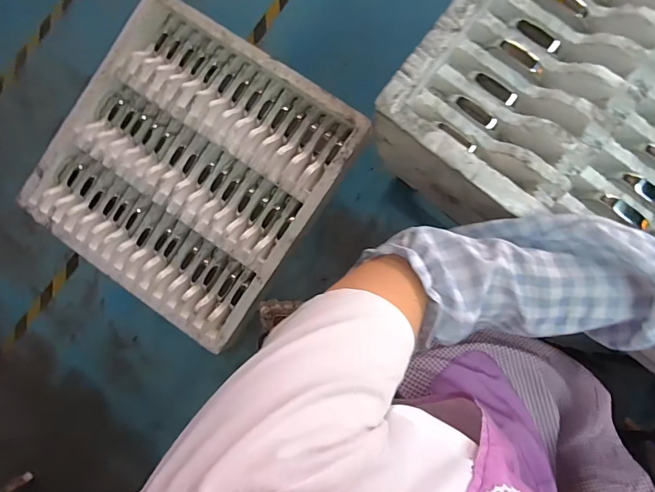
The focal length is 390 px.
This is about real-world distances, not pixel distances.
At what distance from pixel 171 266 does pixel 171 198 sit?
5.63 inches

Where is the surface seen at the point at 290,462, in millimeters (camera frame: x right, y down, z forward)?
(-15, 87, 157)

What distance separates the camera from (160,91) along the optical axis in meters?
0.82

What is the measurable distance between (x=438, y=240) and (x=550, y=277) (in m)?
0.10

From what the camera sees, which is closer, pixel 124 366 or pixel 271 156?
pixel 271 156

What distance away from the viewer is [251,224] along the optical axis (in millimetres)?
805

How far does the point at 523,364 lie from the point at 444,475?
37.2 centimetres

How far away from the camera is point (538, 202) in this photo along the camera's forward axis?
37.7 centimetres

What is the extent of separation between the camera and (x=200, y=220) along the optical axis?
0.79 metres

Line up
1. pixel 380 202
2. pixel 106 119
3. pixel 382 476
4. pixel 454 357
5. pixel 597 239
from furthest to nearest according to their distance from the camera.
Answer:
pixel 380 202 > pixel 106 119 > pixel 454 357 > pixel 597 239 > pixel 382 476

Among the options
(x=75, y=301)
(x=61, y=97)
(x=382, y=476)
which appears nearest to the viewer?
(x=382, y=476)

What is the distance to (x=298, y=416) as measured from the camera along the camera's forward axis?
0.18m

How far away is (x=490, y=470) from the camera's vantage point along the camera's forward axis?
0.26m

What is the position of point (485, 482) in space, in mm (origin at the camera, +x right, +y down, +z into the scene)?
(101, 151, 247)

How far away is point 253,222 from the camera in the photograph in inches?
31.73

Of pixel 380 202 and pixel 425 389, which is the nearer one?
pixel 425 389

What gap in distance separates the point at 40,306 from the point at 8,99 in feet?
2.88

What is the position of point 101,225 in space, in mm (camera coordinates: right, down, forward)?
(-483, -43, 842)

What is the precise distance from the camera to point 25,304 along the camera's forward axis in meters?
1.49

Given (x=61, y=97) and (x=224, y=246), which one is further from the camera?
(x=61, y=97)

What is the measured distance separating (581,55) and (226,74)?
669 mm

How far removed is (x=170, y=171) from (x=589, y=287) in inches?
30.10

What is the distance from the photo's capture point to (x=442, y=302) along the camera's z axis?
1.050 feet
